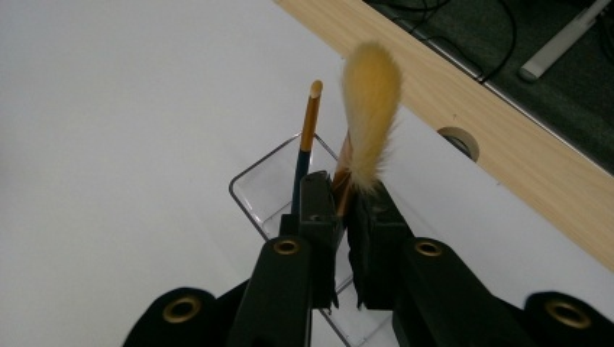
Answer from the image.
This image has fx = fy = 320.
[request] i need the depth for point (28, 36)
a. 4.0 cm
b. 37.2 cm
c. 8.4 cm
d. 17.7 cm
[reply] b
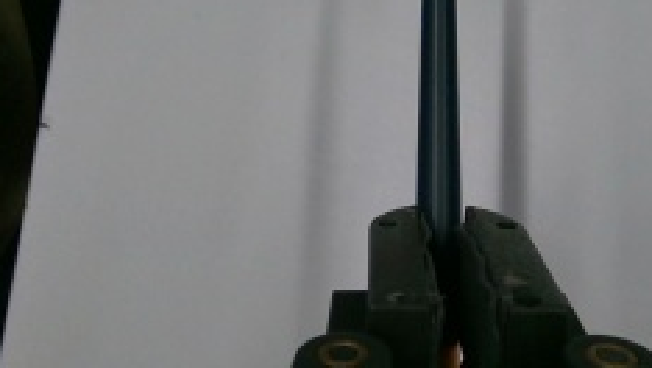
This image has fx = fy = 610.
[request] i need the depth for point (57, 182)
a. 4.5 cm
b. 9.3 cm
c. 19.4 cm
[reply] c
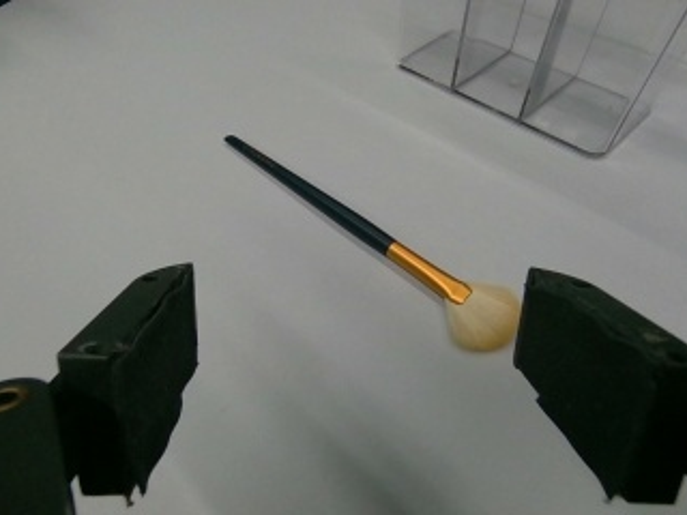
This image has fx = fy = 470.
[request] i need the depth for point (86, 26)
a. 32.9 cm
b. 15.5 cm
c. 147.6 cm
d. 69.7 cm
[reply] a
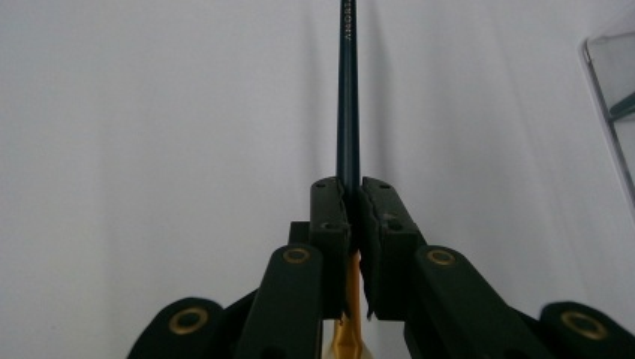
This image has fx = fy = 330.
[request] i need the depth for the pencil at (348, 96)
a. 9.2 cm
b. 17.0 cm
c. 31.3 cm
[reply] a
